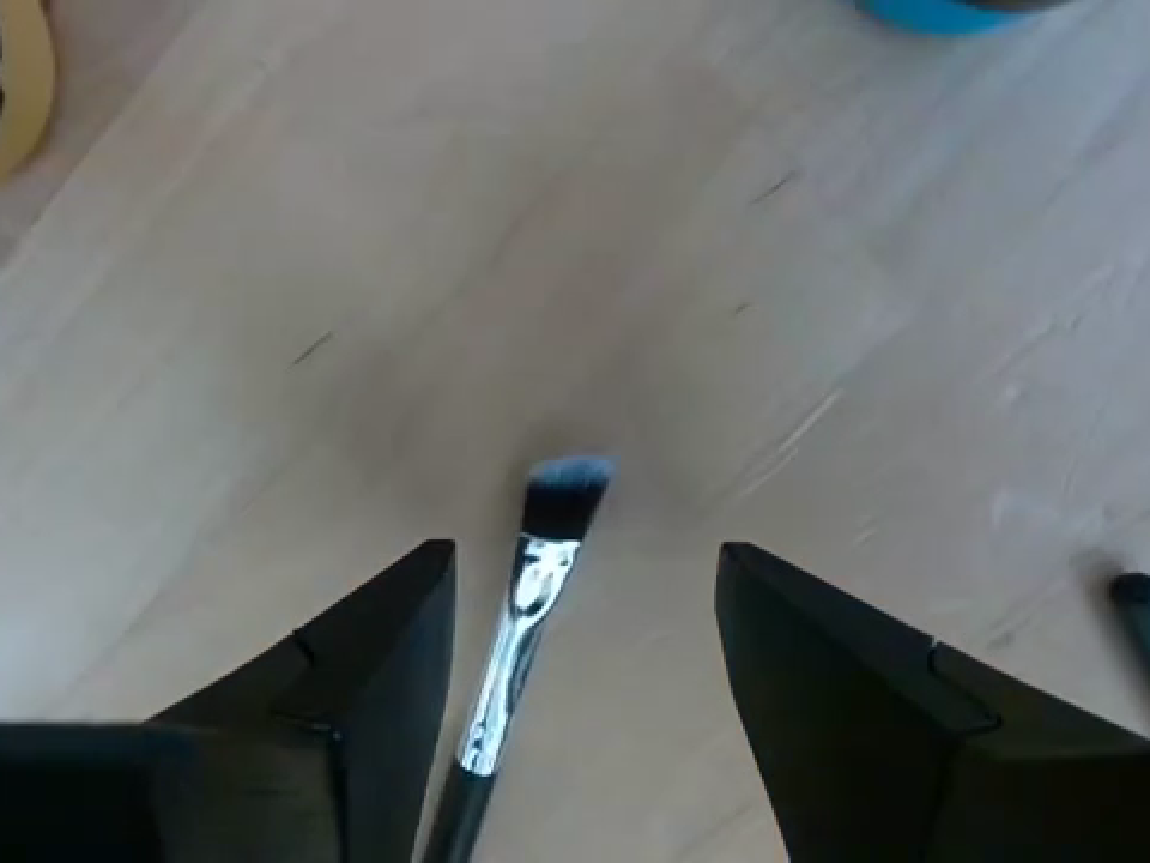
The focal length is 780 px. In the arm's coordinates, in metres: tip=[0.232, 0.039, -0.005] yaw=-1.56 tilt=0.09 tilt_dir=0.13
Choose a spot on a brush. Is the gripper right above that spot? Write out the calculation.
Brush: pixel (566, 480)
Spot straight below the gripper: (582, 562)
Offset right in the image ≈ -0.003 m
Offset up in the image ≈ 0.012 m
Image right, in the arm's axes = (cos(yaw), sin(yaw)) = (cos(-1.56), sin(-1.56)) = (0.011, -1.000)
Image up, in the arm's axes = (-sin(yaw), cos(yaw)) = (1.000, 0.011)
Move = offset right × image right + offset up × image up = -0.003 × (0.011, -1.000) + 0.012 × (1.000, 0.011) = (0.012, 0.003) m
Target = tip + move = (0.232, 0.039) + (0.012, 0.003) = (0.244, 0.042) m
Distance to move = √(0.012² + 0.003²) = 0.012 m
Lined up (within 0.02 m)? 0.012 < 0.02, so yes
